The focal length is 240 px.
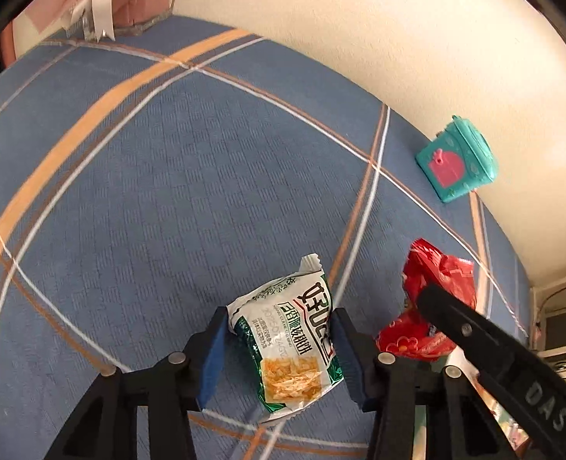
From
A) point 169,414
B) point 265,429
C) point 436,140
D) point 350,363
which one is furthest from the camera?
point 436,140

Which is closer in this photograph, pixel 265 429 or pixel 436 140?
pixel 265 429

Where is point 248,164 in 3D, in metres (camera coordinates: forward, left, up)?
(0.159, 0.023, 0.046)

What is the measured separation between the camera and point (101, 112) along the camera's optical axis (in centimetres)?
13.5

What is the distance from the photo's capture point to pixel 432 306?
0.097m

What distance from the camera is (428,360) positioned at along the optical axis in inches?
4.23

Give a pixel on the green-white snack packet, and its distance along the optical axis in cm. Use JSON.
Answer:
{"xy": [292, 343], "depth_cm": 9.7}

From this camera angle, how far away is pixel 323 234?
0.159m

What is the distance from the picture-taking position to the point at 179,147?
14.6 cm

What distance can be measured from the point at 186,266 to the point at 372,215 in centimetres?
14.1

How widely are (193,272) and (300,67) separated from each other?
26.4cm

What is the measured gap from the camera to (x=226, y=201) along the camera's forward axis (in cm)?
14.4

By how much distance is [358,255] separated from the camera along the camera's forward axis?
16.4 cm

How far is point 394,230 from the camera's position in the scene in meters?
0.185

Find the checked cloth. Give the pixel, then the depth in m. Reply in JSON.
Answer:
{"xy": [133, 172], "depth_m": 0.129}

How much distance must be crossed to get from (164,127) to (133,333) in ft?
0.459

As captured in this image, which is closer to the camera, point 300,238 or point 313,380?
point 313,380

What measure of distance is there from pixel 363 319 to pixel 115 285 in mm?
156

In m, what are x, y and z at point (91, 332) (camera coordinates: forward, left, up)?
(0.089, 0.104, -0.053)
